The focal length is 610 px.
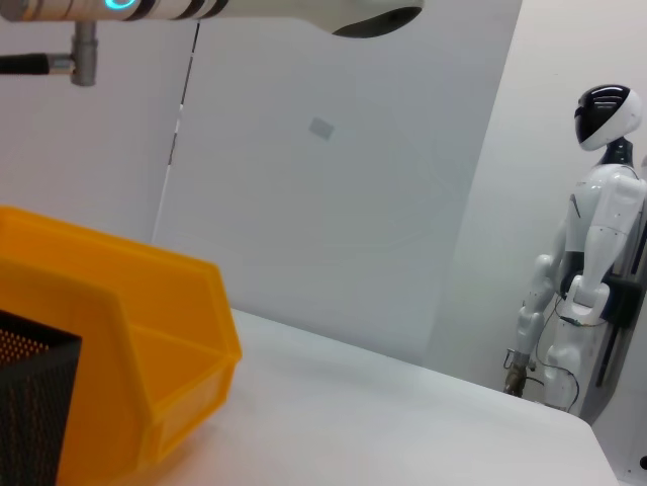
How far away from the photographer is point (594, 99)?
6.251 feet

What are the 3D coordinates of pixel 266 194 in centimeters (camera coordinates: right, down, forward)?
(-6.6, -6.6, 80.5)

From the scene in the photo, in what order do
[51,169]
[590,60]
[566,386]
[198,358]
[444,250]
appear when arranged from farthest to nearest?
[590,60]
[566,386]
[444,250]
[51,169]
[198,358]

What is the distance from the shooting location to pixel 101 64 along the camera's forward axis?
25.56 inches

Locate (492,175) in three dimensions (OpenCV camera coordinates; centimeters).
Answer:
(66.2, -26.2, 232.0)

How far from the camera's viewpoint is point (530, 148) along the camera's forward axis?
2.290 m

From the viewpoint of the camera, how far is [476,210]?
7.678 feet

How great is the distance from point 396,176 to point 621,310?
4.475 feet

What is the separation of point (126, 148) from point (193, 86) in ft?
0.461

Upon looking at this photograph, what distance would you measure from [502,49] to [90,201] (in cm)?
51.5

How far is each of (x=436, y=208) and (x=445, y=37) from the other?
0.207m

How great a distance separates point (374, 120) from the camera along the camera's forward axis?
0.776m

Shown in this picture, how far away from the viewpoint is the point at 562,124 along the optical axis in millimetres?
2266

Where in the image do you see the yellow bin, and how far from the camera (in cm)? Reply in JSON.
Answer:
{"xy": [122, 345], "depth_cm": 32.5}

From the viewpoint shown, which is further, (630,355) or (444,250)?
(630,355)

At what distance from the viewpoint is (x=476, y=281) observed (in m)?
2.362

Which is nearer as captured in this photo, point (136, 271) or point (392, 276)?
point (136, 271)

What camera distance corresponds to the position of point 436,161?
76.7 cm
